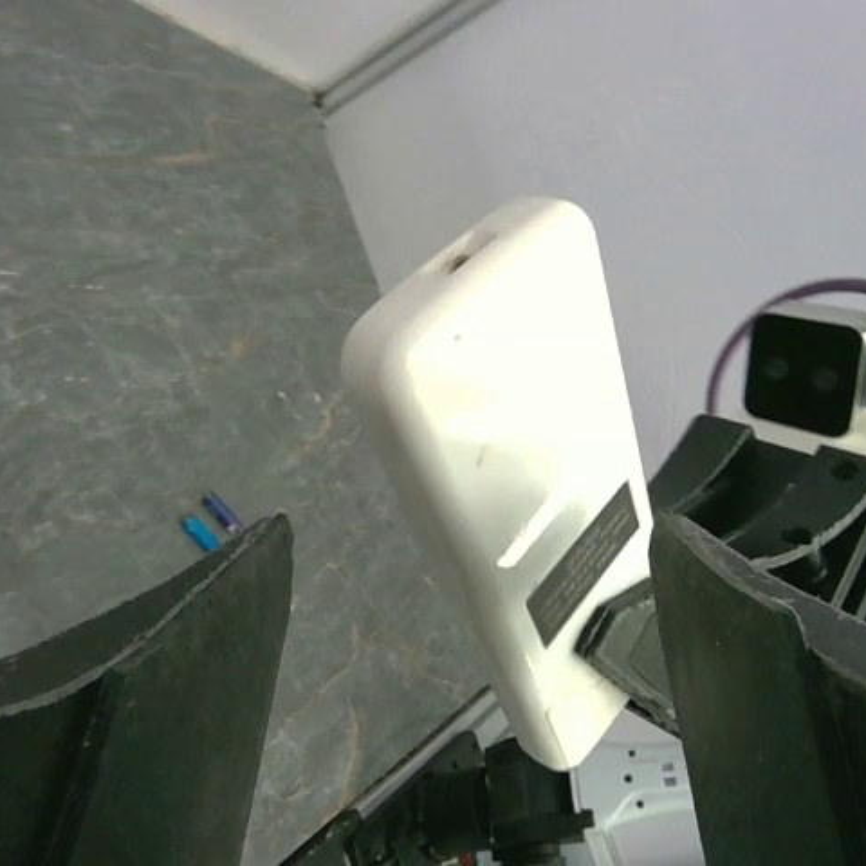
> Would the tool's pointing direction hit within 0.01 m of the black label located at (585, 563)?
no
